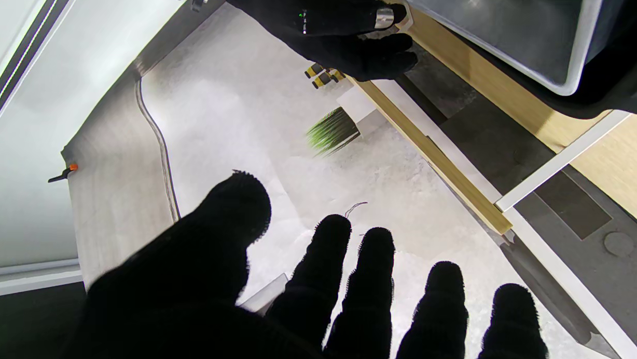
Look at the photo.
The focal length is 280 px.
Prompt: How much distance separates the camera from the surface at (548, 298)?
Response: About 17 inches.

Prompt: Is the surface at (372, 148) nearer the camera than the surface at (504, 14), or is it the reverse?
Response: The surface at (504, 14).

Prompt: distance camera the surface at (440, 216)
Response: About 20 inches.

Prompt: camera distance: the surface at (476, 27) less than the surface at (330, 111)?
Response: Yes.

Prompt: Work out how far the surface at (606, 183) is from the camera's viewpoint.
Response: About 15 inches.

